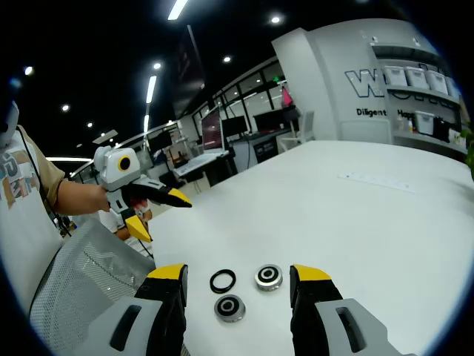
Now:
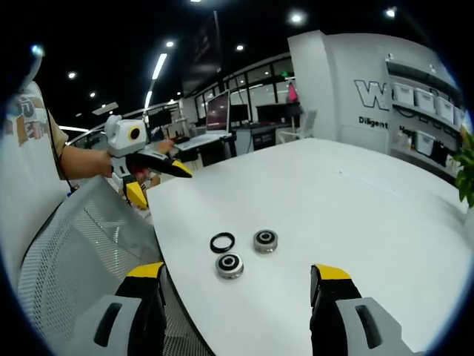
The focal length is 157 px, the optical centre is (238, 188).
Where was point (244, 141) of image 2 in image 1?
[244, 155]
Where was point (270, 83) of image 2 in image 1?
[263, 90]
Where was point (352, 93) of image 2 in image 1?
[345, 86]
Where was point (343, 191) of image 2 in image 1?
[353, 199]
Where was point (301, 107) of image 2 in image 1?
[297, 110]
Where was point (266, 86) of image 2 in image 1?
[260, 94]
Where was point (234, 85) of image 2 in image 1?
[229, 98]
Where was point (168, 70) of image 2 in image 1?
[160, 91]
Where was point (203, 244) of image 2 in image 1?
[203, 283]
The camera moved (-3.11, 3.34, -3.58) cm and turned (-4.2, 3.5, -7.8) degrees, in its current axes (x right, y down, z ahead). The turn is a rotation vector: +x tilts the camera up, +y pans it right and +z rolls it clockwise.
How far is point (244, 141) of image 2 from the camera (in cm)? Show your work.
Same point in image 1: (244, 155)
Lens distortion: small
With the camera's turn undone = (244, 155) rotated by (4.2, -3.5, 7.8) degrees = (240, 143)
Parallax in x = 240 − 244 = -4 px, too small to triangulate
Depth ≈ 205.4 cm
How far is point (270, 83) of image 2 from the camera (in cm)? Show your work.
Same point in image 1: (263, 90)
Lens distortion: too large to triangulate
Depth ≈ 286.0 cm
